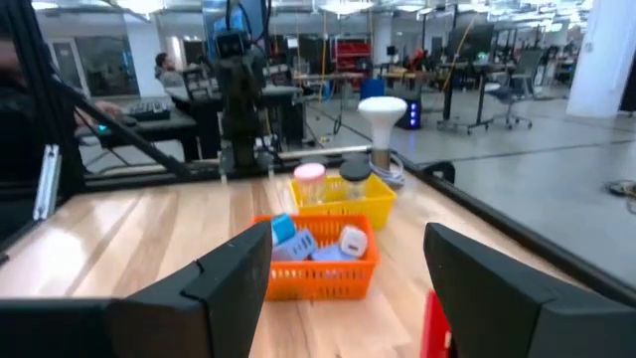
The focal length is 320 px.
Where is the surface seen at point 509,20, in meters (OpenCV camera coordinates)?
(2.637, -2.223, 4.416)

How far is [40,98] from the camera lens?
602mm

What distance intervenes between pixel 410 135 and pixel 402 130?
0.26 meters

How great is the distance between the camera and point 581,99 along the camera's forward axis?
14.846 ft

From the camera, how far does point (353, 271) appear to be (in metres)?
0.34

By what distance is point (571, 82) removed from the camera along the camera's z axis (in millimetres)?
4723

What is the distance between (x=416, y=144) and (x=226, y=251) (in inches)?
170.87

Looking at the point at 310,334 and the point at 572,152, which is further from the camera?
the point at 572,152

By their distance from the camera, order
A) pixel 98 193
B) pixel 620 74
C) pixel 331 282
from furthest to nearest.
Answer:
1. pixel 620 74
2. pixel 98 193
3. pixel 331 282

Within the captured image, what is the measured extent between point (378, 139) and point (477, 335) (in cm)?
59.1

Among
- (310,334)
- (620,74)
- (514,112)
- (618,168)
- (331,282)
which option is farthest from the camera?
(514,112)

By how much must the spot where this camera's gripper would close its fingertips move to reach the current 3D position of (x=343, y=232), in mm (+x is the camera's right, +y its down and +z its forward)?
(21, 45, 300)

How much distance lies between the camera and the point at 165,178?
2.361 ft

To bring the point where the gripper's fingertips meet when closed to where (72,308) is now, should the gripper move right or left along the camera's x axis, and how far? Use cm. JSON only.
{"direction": "left", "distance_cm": 3.8}

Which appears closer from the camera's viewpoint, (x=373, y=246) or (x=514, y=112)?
(x=373, y=246)

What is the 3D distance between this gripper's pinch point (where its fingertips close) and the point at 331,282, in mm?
258

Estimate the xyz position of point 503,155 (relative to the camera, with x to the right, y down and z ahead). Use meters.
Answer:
(2.165, -0.304, 3.755)

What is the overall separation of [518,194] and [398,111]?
2.70 m

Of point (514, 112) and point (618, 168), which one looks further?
point (514, 112)

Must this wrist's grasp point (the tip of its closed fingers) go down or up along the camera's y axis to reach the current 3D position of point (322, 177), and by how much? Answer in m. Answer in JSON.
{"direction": "up", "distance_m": 0.024}

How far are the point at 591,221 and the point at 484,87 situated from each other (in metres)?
3.06

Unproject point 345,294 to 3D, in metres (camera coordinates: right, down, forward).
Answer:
(0.030, 0.125, 0.358)

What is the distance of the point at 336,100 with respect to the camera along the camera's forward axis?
458.7 cm

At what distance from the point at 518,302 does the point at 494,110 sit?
5.81m

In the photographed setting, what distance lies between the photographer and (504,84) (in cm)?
484.1

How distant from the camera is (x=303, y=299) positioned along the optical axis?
36.4 centimetres

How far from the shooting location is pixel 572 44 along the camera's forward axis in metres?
4.58
